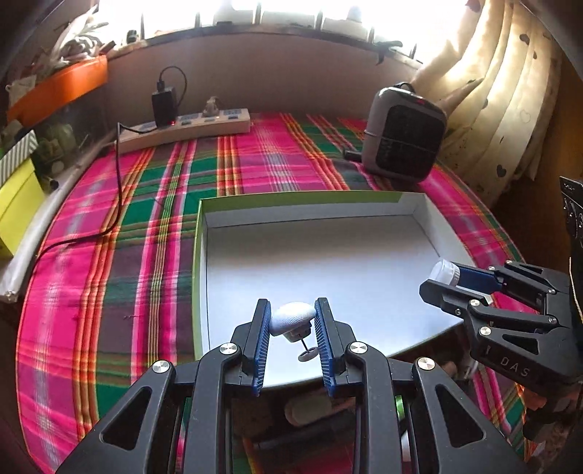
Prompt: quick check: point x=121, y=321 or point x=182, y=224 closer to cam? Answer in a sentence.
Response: Weighing point x=121, y=321 against point x=182, y=224 for camera distance, the nearer is point x=121, y=321.

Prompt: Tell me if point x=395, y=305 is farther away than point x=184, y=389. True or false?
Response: True

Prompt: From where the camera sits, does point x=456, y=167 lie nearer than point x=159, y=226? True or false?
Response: False

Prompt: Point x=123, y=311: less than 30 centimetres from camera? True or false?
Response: True

